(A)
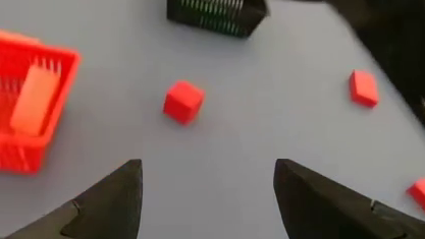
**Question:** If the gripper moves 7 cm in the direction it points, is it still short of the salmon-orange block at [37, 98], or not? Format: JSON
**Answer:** {"answer": true}

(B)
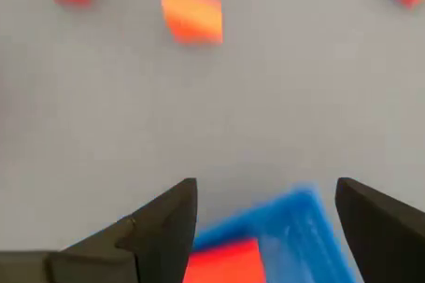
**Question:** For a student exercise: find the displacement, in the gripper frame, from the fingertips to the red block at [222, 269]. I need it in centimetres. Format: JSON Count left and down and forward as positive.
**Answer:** {"left_cm": 2.0, "down_cm": 8.9, "forward_cm": 5.4}

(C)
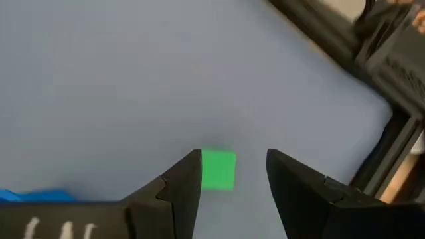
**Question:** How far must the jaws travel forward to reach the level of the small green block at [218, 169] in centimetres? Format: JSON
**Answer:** {"answer_cm": 3.7}

